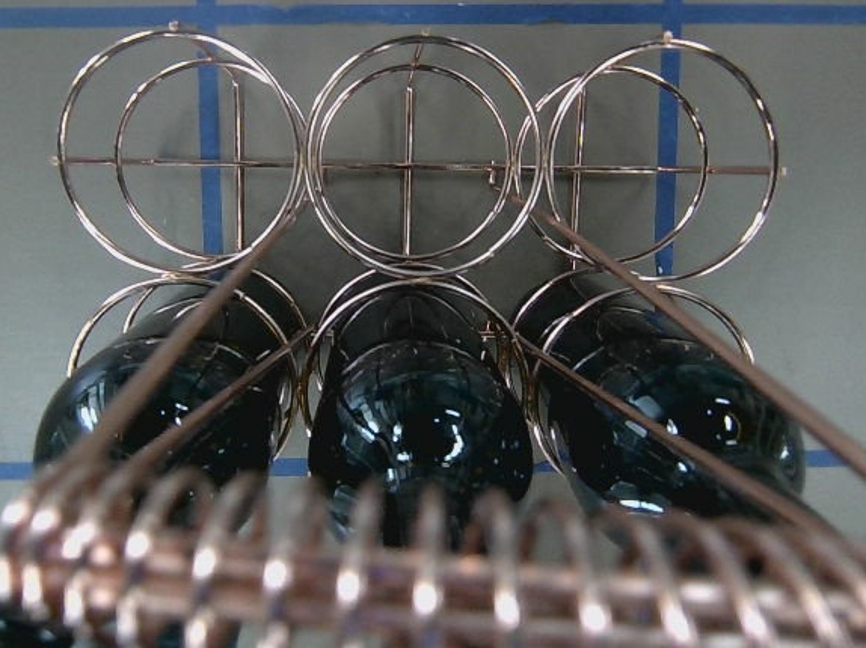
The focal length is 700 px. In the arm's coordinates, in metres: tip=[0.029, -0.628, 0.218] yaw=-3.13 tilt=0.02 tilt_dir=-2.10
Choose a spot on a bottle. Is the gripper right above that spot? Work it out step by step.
Bottle: pixel (418, 410)
Where the gripper would land: (428, 484)
Error right in the image ≈ -0.002 m
Error up in the image ≈ 0.019 m
Image right, in the arm's axes = (cos(yaw), sin(yaw)) = (cos(-3.13), sin(-3.13)) = (-1.000, -0.012)
Image up, in the arm's axes = (-sin(yaw), cos(yaw)) = (0.012, -1.000)
Move = error right × image right + error up × image up = -0.002 × (-1.000, -0.012) + 0.019 × (0.012, -1.000) = (0.002, -0.019) m
New position = tip + move = (0.029, -0.628) + (0.002, -0.019) = (0.031, -0.647) m
Length of the move = √(0.002² + (-0.019)²) = 0.019 m
Lined up (within 0.02 m)? 0.019 < 0.02, so yes
